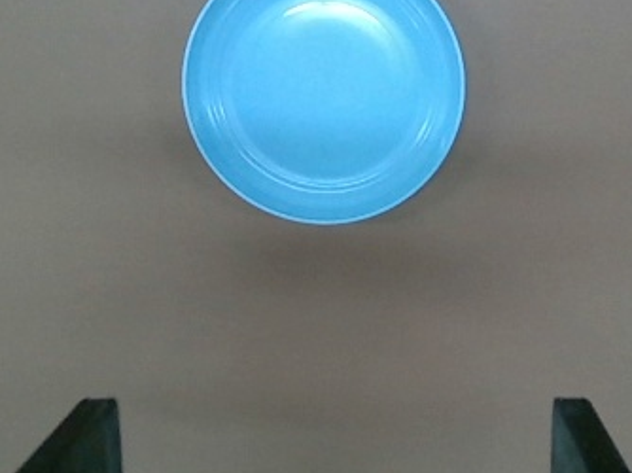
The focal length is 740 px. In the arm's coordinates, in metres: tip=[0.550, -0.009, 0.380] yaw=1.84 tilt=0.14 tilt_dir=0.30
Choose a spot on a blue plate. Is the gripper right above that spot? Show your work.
Blue plate: pixel (322, 82)
Where the gripper would land: (368, 106)
Gap right in the image ≈ -0.032 m
Gap up in the image ≈ 0.018 m
Image right, in the arm's axes = (cos(yaw), sin(yaw)) = (cos(1.84), sin(1.84)) = (-0.266, 0.964)
Image up, in the arm's axes = (-sin(yaw), cos(yaw)) = (-0.964, -0.266)
Move = gap right × image right + gap up × image up = -0.032 × (-0.266, 0.964) + 0.018 × (-0.964, -0.266) = (-0.009, -0.036) m
New position = tip + move = (0.550, -0.009) + (-0.009, -0.036) = (0.541, -0.045) m
Length of the move = √((-0.009)² + (-0.036)²) = 0.037 m
Lined up (within 0.02 m)? 0.037 ≥ 0.02, so no
